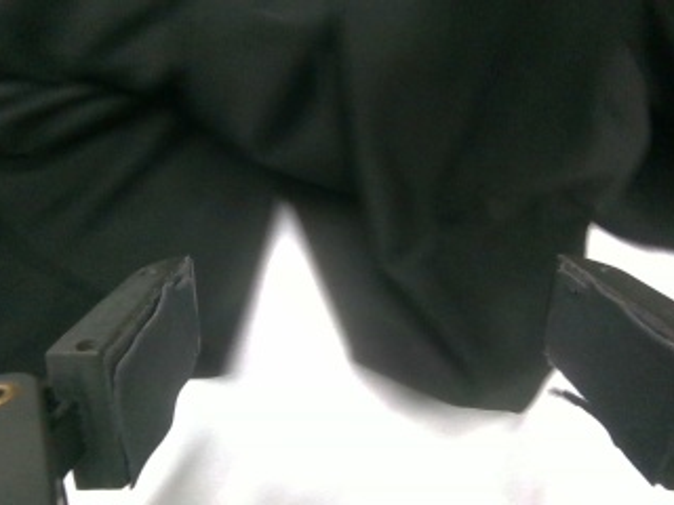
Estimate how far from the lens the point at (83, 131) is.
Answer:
14.6 cm
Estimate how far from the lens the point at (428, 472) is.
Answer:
11.8 cm
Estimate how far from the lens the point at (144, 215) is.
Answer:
13.4 cm
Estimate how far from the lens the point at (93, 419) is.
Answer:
6.5 cm
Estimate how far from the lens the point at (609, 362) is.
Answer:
7.3 cm
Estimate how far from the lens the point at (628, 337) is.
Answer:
7.0 cm
